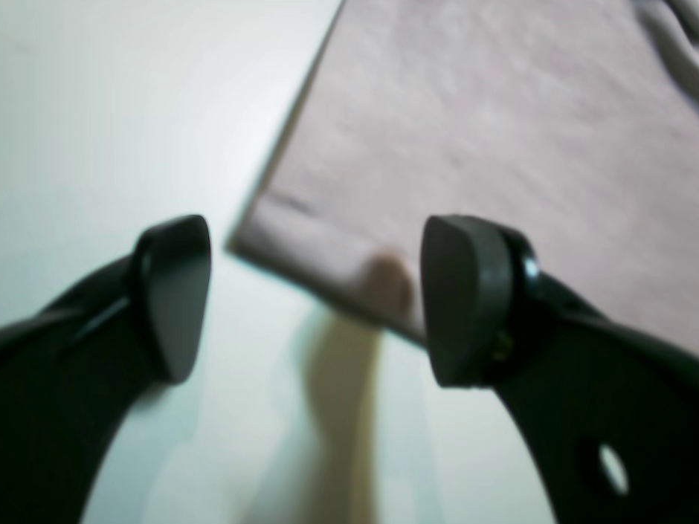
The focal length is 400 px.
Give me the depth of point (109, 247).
It's 117 mm away.
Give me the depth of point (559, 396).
It's 73 mm away.
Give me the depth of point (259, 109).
It's 139 mm away.
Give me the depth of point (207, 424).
It's 120 mm away.
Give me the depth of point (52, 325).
It's 59 mm away.
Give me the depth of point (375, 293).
It's 143 mm away.
